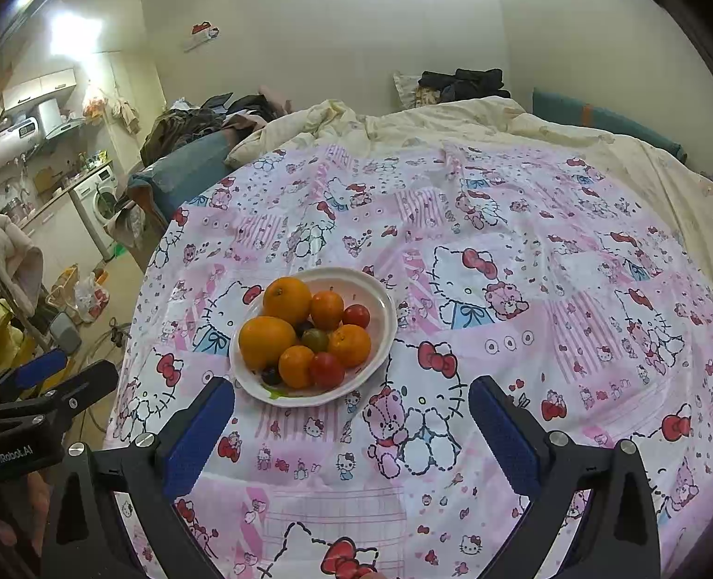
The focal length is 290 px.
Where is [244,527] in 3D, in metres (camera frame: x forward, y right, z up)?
(0.170, -0.097, -0.206)

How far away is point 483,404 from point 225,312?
37.0 cm

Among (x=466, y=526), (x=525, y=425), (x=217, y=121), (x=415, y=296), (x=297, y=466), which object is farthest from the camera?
(x=217, y=121)

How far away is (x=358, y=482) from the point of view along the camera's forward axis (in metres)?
0.200

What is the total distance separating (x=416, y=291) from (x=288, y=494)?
0.257m

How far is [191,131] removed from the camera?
72.0 centimetres

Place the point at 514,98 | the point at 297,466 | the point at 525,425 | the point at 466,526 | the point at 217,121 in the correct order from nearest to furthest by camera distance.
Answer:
1. the point at 525,425
2. the point at 466,526
3. the point at 297,466
4. the point at 217,121
5. the point at 514,98

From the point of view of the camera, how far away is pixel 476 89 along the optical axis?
110.5cm

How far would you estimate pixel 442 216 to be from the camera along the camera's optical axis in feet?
1.507

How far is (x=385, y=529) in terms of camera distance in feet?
0.528

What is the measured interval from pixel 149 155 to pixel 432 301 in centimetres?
100.3

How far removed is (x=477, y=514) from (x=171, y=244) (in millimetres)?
603

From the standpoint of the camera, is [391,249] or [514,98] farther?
[514,98]

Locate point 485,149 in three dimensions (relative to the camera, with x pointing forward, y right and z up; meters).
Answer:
(0.732, 0.391, 0.426)

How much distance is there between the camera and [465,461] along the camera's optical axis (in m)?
0.197

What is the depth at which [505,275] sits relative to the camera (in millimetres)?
338

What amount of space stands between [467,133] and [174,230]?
1.044 m

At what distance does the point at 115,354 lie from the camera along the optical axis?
1025 millimetres

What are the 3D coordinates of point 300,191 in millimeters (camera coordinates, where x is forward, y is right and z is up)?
(580, -117, 209)

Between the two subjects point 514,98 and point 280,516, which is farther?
point 514,98

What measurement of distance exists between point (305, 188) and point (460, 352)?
46.7 centimetres

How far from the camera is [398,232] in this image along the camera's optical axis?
1.420ft

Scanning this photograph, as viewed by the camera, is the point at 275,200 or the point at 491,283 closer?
the point at 491,283
